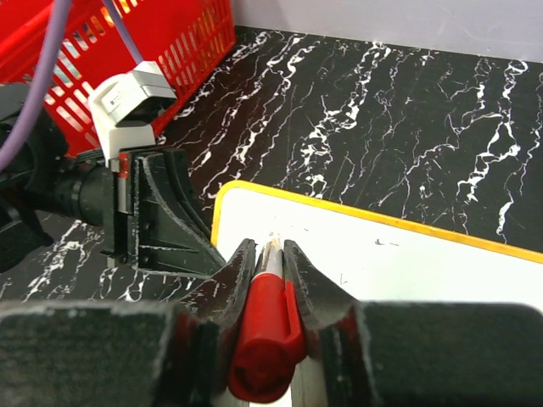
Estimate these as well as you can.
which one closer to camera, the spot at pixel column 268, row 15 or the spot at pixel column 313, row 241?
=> the spot at pixel column 313, row 241
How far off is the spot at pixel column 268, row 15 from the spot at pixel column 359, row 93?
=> ~28.0 centimeters
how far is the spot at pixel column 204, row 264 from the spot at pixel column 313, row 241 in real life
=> ~9.3 centimeters
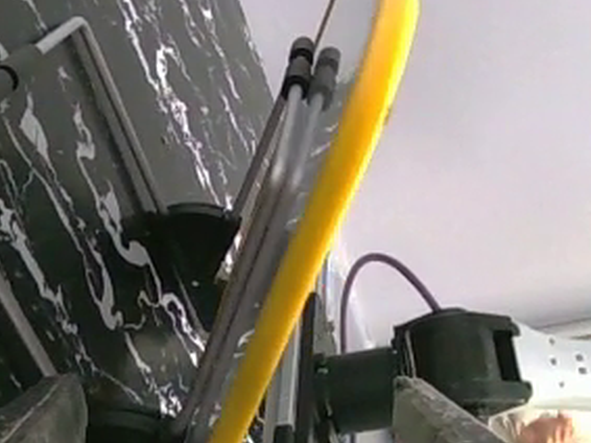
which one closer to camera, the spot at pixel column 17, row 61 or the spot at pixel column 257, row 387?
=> the spot at pixel column 257, row 387
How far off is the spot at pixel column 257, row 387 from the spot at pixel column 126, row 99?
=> ~29.3 centimeters
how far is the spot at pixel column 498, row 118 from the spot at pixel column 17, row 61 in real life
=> ~62.4 centimeters
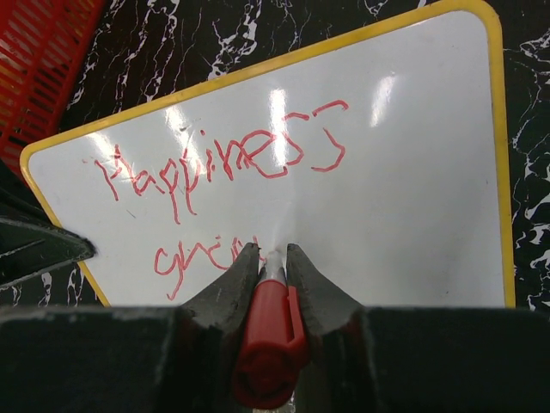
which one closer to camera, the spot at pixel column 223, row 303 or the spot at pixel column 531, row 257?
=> the spot at pixel column 223, row 303
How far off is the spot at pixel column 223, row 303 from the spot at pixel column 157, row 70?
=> ~45.4 centimeters
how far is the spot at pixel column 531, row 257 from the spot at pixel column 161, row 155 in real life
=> ~26.9 centimeters
